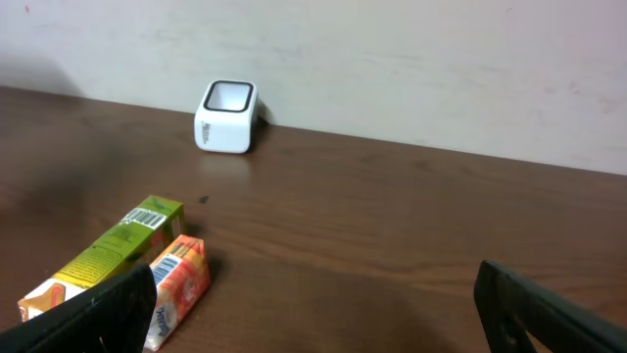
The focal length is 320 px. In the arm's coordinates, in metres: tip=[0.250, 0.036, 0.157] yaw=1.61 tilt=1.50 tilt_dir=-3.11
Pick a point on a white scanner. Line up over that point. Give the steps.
White scanner: pixel (225, 119)
Going straight down, the gripper lands: below the image
Gap right in the image ≈ -0.126 m
Gap up in the image ≈ 0.397 m
Image right, in the arm's axes = (cos(yaw), sin(yaw)) = (cos(1.61), sin(1.61)) = (-0.039, 0.999)
Image up, in the arm's axes = (-sin(yaw), cos(yaw)) = (-0.999, -0.039)
Move = gap right * image right + gap up * image up = -0.126 * (-0.039, 0.999) + 0.397 * (-0.999, -0.039) = (-0.392, -0.141) m
New position = tip + move = (0.250, 0.036) + (-0.392, -0.141) = (-0.142, -0.105) m
Length of the move = sqrt((-0.392)^2 + (-0.141)^2) = 0.417 m
Lined up already (within 0.02 m)? 0.417 >= 0.02, so no
